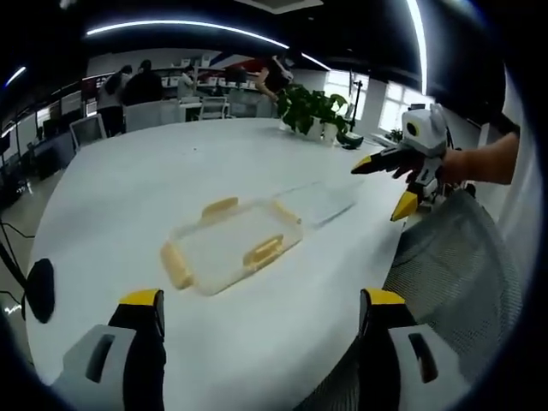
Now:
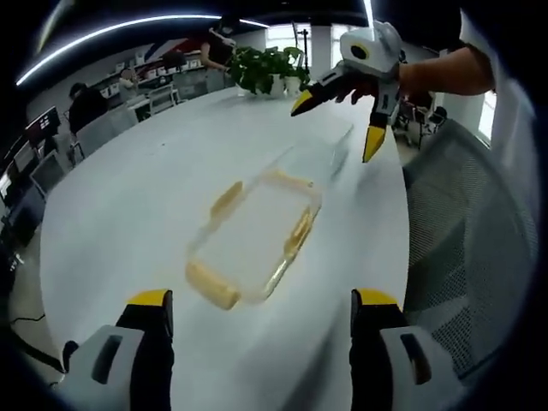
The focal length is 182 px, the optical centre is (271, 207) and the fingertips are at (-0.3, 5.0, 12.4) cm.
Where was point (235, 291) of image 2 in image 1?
[188, 276]
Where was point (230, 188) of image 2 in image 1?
[225, 200]
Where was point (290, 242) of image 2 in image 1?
[251, 257]
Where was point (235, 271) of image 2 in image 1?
[200, 264]
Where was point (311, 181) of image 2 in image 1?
[299, 218]
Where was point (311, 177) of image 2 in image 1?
[301, 215]
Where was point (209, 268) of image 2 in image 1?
[180, 252]
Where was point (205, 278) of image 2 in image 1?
[173, 258]
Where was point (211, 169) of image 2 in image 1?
[224, 182]
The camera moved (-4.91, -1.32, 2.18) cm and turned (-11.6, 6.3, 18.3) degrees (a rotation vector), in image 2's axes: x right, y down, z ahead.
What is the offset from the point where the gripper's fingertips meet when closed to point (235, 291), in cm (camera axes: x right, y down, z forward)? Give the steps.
In image 1: (188, 276)
Lens distortion: too large to triangulate
Depth by eye ≈ 16.1 cm
Right of the camera ≈ -3.5 cm
Down from the camera ≈ 8.2 cm
From the fingertips = (right, down, depth) - fingertips = (-3.5, 8.2, 16.1) - (-0.3, 5.0, 12.4) = (-3.2, 3.2, 3.7) cm
Would closing now pinch that exact spot? no
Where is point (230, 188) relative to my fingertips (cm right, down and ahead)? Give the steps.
In image 1: (225, 200)
Lens distortion: small
With the camera's turn undone = (225, 200) rotated by (11.6, -6.3, -18.3) degrees = (196, 181)
Parallax in x = 196 - 230 = -34 px
Pixels from centre = 196 - 271 = -75 px
Depth = (focal length * move right - pixels from centre * move ahead) / parallax = (182 * (-4.91) - (-75) * 2.18) / (-34) = (-893.62 - (-163.5)) / (-34) = -730.12 / (-34) = 21.5 cm
Right of the camera = (x - centre x) * depth / focal length = (230 - 271) * 21.5 / 182 = -4.8 cm
Down from the camera = (y - centre y) * depth / focal length = (188 - 207) * 21.5 / 182 = -2.2 cm
From the fingertips = (right, down, depth) - fingertips = (-4.8, -2.2, 21.5) - (-0.3, 5.0, 12.4) = (-4.5, -7.2, 9.1) cm
Would closing now pinch that exact spot? no
